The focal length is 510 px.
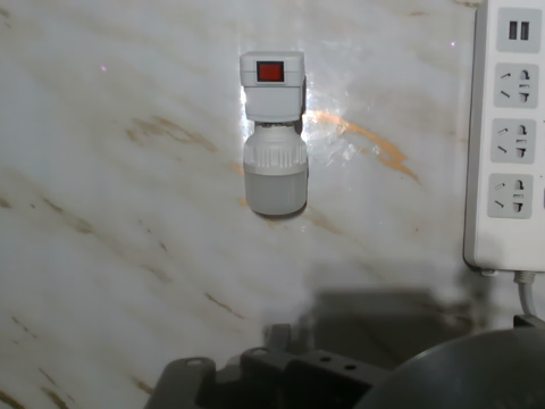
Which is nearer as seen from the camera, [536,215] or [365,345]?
[536,215]

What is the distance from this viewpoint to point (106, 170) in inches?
17.24

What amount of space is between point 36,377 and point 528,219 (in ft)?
1.373

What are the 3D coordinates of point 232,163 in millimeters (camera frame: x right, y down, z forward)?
(-33, -34, 430)

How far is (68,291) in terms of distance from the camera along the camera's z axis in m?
0.441

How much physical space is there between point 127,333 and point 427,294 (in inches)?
9.91

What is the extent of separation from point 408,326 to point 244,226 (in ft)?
0.525

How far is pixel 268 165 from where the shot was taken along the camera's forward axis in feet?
1.232

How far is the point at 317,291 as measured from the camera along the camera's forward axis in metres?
0.427

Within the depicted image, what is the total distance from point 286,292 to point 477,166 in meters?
0.184

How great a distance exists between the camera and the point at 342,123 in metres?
0.423

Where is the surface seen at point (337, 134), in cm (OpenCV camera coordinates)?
(5.4, -5.8, 42.4)

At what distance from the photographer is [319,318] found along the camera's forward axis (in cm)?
42.7

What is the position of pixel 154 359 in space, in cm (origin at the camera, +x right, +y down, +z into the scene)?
(-9.7, 12.9, 43.7)

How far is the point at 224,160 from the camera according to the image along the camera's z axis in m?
0.431

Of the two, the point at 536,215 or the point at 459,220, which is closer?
the point at 536,215

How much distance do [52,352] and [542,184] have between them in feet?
1.368

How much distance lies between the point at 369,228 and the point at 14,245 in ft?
0.969

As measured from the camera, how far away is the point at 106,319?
1.442 feet

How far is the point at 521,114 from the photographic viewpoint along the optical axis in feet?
1.248
